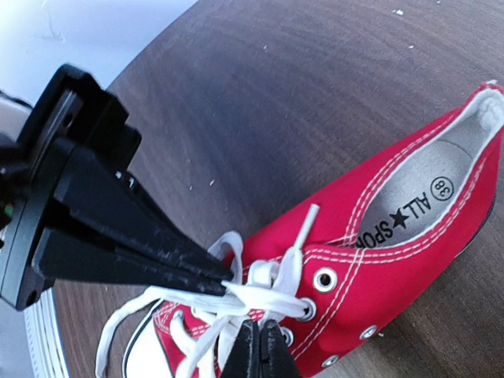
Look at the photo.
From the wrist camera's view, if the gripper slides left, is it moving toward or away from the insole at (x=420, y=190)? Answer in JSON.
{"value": "away from"}

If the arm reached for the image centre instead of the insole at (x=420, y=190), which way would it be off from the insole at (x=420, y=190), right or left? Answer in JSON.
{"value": "left"}

